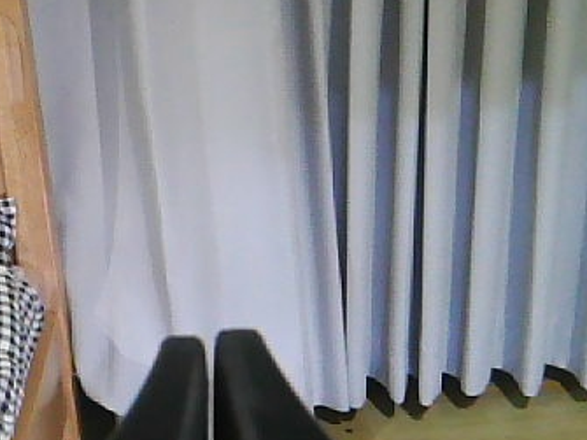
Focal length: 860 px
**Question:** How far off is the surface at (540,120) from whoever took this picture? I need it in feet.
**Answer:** 5.3 feet

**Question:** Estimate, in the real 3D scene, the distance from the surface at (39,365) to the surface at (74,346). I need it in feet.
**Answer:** 0.8 feet

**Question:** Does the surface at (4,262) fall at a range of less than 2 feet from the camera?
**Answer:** Nope

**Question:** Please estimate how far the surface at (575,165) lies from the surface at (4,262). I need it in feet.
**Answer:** 3.4 feet

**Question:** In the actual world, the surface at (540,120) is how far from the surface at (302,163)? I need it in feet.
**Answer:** 1.4 feet

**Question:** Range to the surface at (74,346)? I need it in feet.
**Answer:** 4.7 feet

